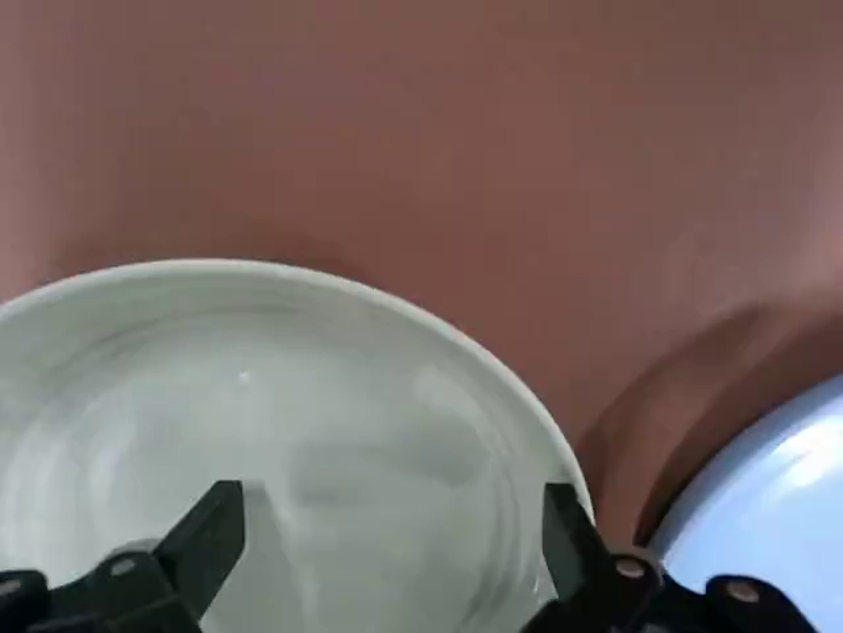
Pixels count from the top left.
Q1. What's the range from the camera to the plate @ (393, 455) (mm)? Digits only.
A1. 153

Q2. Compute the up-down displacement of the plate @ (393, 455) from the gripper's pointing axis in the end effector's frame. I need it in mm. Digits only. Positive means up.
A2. 12

